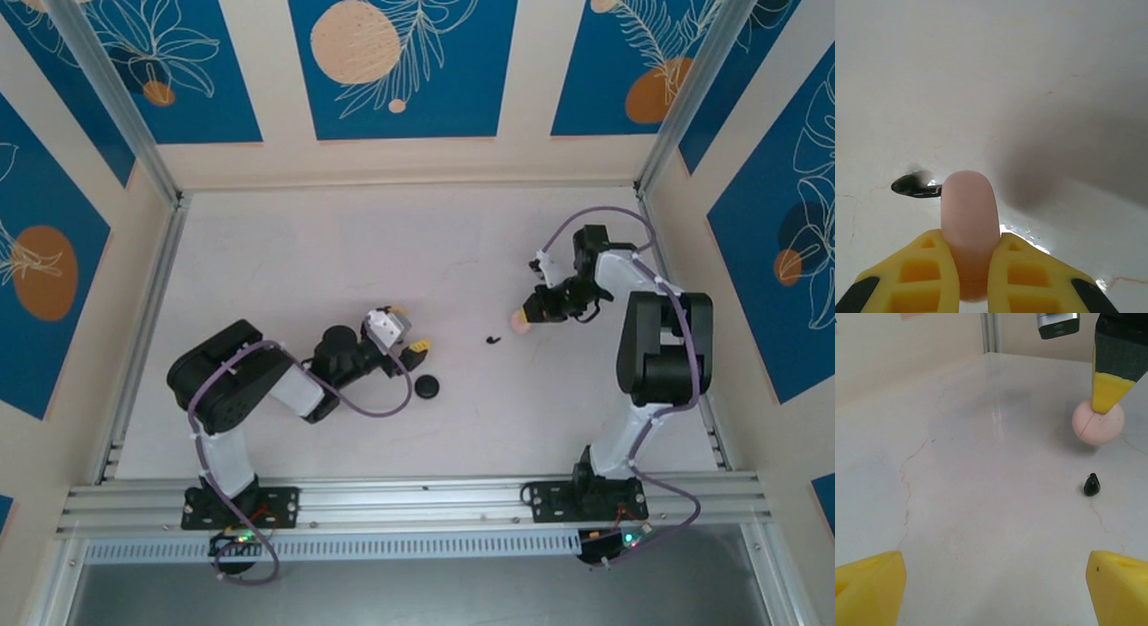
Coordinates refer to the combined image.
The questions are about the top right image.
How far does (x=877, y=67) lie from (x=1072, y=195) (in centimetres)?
14.2

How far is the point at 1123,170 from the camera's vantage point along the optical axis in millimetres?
114

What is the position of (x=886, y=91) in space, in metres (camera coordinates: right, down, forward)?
(-0.069, -0.043, 0.163)

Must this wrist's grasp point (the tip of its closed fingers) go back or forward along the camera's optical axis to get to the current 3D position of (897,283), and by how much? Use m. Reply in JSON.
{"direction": "back", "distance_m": 0.036}

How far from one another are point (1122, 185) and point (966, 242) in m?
0.075

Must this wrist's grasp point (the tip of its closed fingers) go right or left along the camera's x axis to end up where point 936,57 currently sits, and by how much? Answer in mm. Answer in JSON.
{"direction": "left", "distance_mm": 25}

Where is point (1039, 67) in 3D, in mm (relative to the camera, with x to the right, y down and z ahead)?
(22, -41, 121)

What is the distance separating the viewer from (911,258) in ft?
0.230

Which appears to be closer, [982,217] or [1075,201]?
[982,217]

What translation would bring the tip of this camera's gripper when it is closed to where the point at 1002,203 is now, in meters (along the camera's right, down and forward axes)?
(0.012, -0.008, 0.047)

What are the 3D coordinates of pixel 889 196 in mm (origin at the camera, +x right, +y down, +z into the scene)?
(-73, 29, 178)

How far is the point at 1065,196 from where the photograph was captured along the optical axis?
126 mm

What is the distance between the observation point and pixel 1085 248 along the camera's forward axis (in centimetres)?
12.6

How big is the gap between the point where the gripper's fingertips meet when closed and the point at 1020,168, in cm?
5.3

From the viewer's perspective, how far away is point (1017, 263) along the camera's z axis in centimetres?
7.1

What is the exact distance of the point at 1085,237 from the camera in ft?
0.412

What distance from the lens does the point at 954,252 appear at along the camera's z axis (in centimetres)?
7.8

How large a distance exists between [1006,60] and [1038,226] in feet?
0.279

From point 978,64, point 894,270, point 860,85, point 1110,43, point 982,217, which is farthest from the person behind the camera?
point 860,85

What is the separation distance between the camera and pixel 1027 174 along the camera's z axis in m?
0.132

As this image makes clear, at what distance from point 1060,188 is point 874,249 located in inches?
6.12

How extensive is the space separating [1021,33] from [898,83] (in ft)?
0.271

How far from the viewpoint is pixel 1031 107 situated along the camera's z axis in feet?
0.412

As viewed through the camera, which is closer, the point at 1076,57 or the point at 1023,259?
the point at 1023,259

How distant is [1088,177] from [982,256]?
0.220 feet

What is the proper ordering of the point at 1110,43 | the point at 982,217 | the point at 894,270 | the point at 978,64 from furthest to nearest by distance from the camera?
1. the point at 978,64
2. the point at 1110,43
3. the point at 982,217
4. the point at 894,270

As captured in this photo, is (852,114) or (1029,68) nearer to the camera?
(1029,68)
